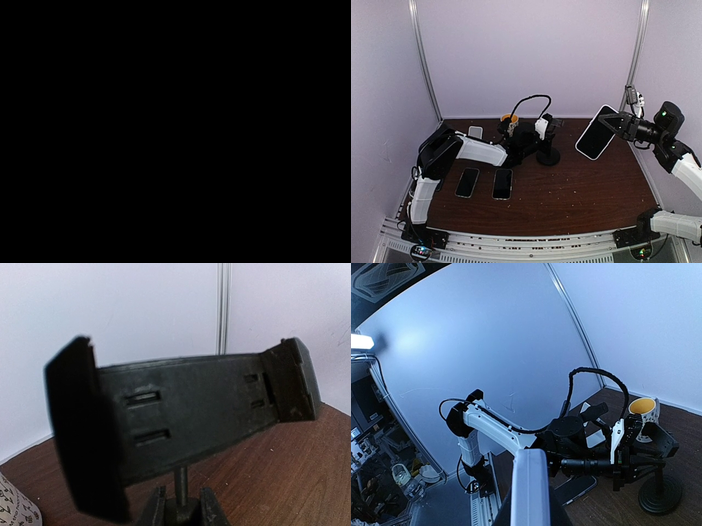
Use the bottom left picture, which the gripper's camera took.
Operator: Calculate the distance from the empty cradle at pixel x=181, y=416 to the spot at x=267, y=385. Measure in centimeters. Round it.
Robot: 4 centimeters
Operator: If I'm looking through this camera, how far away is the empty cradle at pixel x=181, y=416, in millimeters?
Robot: 47 millimeters
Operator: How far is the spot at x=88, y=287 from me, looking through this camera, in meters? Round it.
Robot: 0.29 meters
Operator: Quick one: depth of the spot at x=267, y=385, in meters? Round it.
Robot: 0.06 meters
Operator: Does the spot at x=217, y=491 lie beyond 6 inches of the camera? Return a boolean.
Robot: true
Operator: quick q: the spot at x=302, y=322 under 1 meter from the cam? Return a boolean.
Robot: true
